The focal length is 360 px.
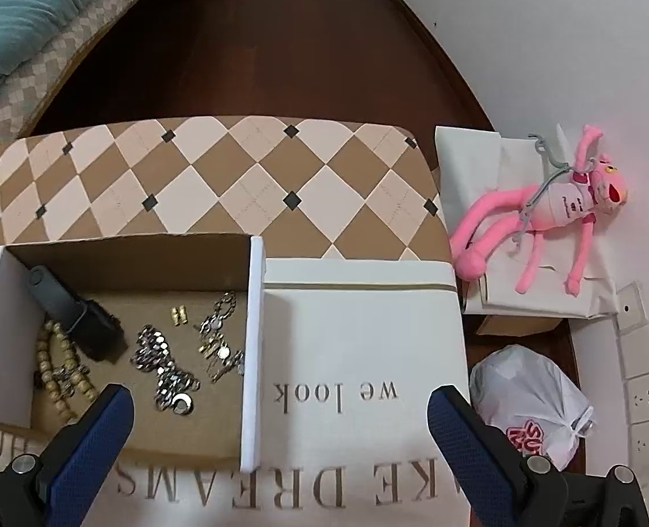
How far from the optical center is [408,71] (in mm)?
1228

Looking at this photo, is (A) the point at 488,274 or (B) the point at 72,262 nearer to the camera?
(B) the point at 72,262

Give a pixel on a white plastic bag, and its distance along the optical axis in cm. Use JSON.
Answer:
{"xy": [529, 402], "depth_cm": 53.6}

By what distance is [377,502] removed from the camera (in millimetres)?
188

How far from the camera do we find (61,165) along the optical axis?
0.933ft

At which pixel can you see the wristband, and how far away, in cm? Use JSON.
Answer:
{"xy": [74, 312], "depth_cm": 17.4}

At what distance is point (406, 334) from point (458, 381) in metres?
0.05

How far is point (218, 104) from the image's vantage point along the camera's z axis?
1.01 meters

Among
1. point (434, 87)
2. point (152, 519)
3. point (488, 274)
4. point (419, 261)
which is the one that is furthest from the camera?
point (434, 87)

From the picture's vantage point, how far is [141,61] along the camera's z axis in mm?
1116

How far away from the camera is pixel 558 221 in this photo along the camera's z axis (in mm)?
594

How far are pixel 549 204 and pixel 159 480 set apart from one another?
2.413 feet

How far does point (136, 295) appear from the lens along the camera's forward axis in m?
0.23

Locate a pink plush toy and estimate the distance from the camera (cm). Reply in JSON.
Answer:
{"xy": [552, 207], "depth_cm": 59.0}

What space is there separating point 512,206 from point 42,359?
30.41 inches

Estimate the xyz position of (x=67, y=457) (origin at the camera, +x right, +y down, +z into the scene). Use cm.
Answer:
(-5.9, 4.5, 5.7)

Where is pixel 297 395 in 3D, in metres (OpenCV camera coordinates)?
(-0.016, 0.085, 0.217)

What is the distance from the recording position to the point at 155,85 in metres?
1.04

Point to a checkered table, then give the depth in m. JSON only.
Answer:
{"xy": [225, 172], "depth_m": 0.295}

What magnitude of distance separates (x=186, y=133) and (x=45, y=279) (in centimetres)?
20.3

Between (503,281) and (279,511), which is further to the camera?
(503,281)
